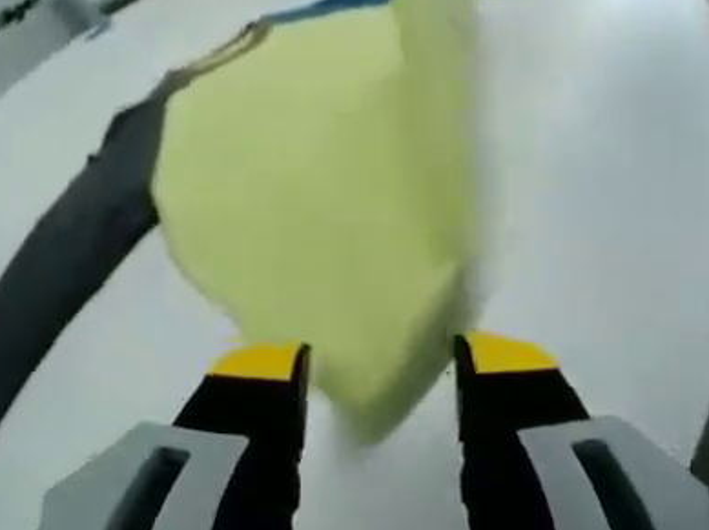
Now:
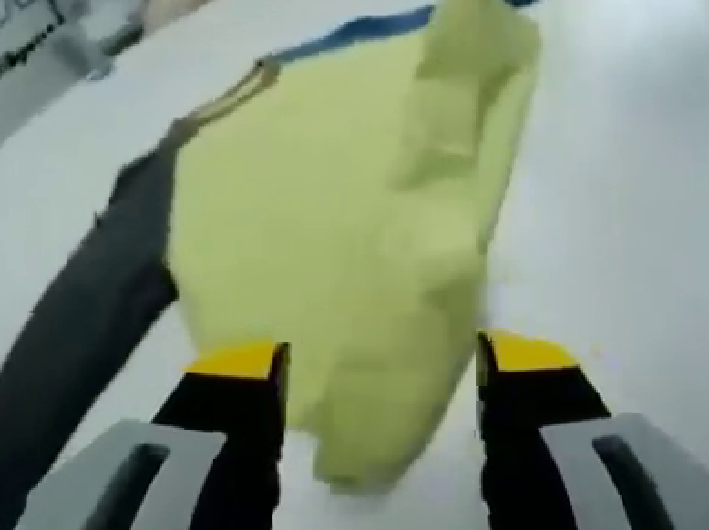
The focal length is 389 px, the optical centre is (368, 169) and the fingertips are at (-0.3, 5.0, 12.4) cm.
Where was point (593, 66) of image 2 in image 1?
[571, 50]
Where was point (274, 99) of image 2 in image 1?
[260, 56]
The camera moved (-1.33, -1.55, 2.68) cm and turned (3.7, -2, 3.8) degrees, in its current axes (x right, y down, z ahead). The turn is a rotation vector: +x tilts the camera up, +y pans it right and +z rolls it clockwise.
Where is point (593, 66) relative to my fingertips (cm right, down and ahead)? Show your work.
In image 1: (571, 50)
Lens distortion: too large to triangulate
Depth: about 26.7 cm
Right of the camera: about 18.0 cm
Down from the camera: about -8.3 cm
Offset = (right, down, depth) - fingertips = (18.0, -8.3, 26.7) - (-0.3, 5.0, 12.4) = (18.3, -13.3, 14.3) cm
Between the fingers? no
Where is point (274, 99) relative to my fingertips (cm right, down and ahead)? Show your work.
In image 1: (260, 56)
Lens distortion: small
Without the rotation = (260, 56) rotated by (-3.7, 2, -3.8) degrees = (270, 90)
Parallax in y = 90 - 99 = -9 px, too small to triangulate
Depth: about 32.8 cm
Right of the camera: about -8.2 cm
Down from the camera: about -6.1 cm
Offset = (right, down, depth) - fingertips = (-8.2, -6.1, 32.8) - (-0.3, 5.0, 12.4) = (-7.9, -11.1, 20.4) cm
Between the fingers? no
